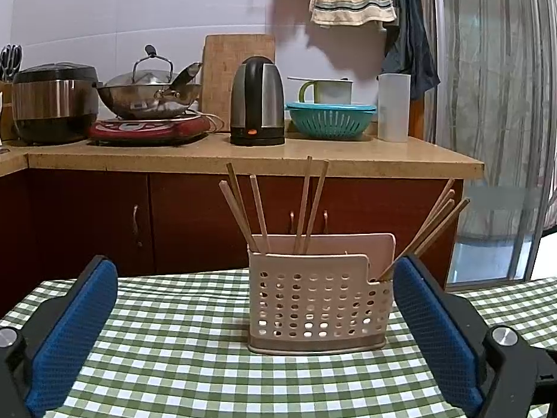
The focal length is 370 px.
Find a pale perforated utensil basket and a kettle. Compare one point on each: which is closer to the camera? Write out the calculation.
Pale perforated utensil basket: pixel (315, 303), depth ≈ 41.3 cm
Kettle: pixel (258, 86), depth ≈ 92.0 cm
Compare the depths: 41.3 < 92.0
Answer: pale perforated utensil basket
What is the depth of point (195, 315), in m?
0.516
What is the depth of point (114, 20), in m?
1.330
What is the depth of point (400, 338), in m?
0.447
